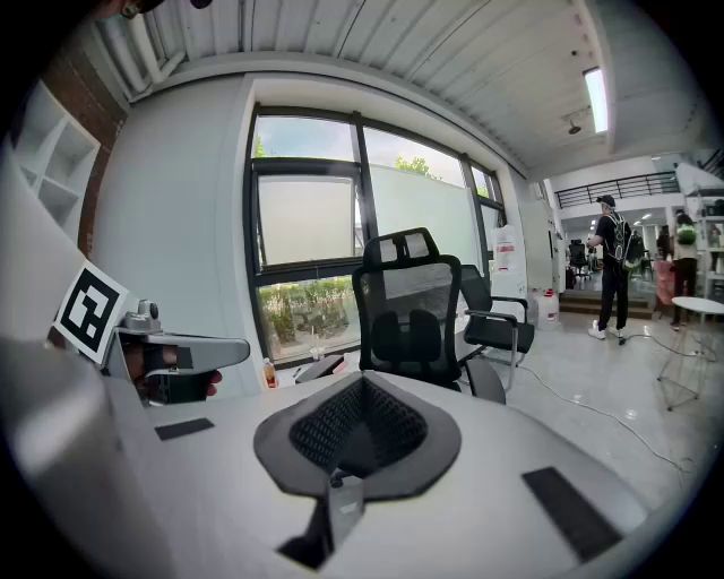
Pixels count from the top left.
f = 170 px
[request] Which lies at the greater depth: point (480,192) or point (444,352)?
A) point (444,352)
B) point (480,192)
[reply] B) point (480,192)
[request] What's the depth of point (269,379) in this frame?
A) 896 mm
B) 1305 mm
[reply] A) 896 mm
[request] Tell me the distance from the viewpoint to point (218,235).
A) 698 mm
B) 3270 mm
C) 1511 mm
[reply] A) 698 mm
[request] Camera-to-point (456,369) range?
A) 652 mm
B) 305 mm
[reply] A) 652 mm
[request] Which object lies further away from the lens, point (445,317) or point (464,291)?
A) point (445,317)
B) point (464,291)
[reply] B) point (464,291)
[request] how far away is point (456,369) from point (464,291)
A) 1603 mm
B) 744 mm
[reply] B) 744 mm
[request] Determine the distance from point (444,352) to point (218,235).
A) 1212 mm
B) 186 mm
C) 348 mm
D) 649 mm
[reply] A) 1212 mm
